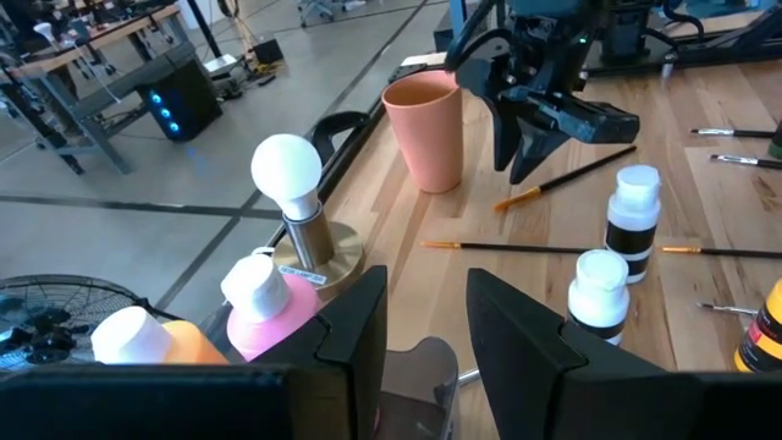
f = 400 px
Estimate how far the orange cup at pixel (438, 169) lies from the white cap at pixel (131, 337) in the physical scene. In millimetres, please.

Approximately 339 millimetres.

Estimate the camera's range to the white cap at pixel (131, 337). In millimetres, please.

Approximately 182 millimetres.

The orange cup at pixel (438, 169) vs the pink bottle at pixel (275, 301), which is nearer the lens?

The pink bottle.

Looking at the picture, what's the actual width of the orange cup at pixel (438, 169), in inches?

Approximately 2.8 inches.

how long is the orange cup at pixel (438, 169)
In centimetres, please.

Approximately 13.6 centimetres.

